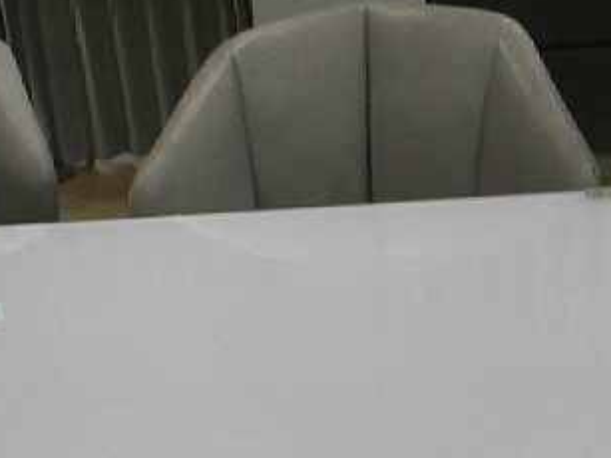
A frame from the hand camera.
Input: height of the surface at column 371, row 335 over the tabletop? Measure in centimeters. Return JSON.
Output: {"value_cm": 0.0}
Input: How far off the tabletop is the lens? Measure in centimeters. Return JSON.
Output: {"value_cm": 27.5}
